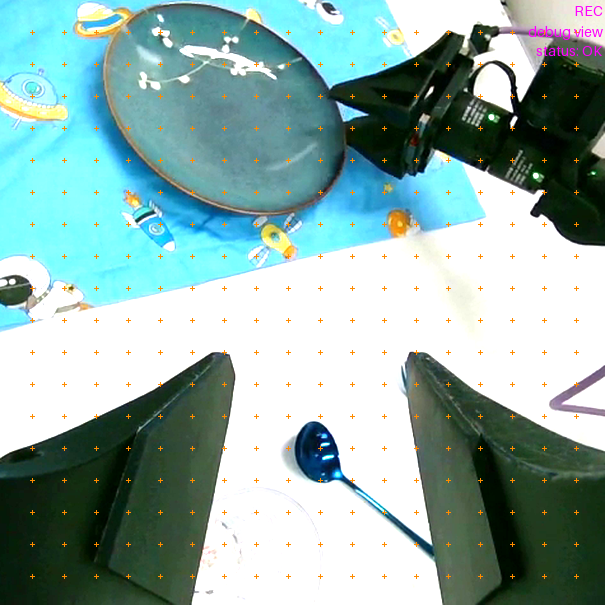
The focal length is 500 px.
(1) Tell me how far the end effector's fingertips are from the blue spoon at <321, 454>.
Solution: roughly 236 mm
